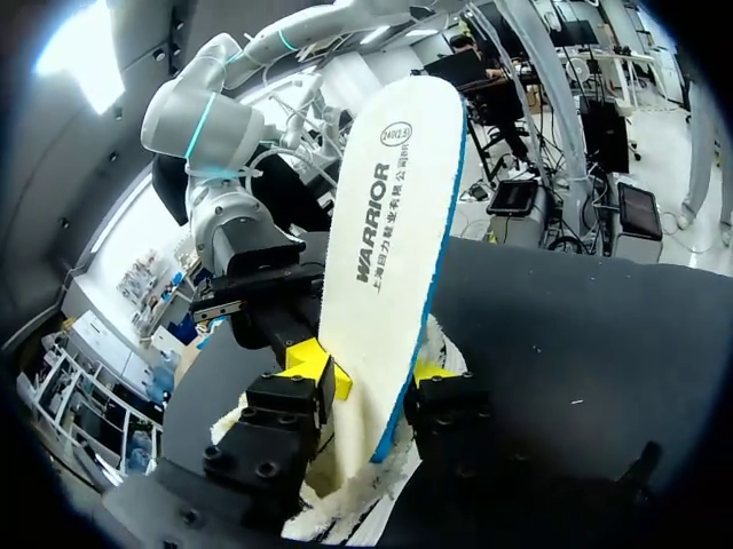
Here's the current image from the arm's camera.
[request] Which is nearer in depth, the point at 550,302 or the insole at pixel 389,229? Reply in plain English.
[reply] That's the insole at pixel 389,229.
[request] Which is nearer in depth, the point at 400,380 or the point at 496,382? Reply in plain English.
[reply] That's the point at 400,380.
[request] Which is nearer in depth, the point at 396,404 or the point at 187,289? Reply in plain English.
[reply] That's the point at 396,404.
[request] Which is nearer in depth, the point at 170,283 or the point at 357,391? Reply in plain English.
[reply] That's the point at 357,391.
